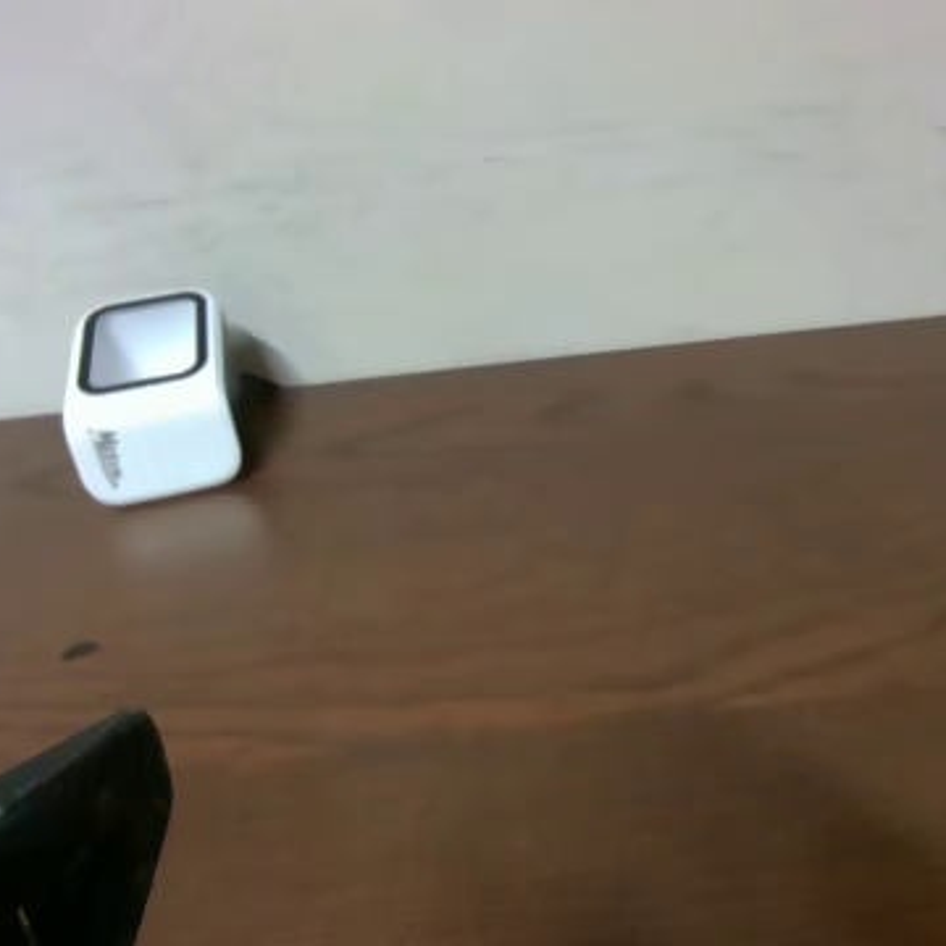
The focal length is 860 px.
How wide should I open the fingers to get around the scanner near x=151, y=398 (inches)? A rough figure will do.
Best guess: 3 inches.
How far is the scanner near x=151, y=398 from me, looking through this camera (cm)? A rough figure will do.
About 47 centimeters.
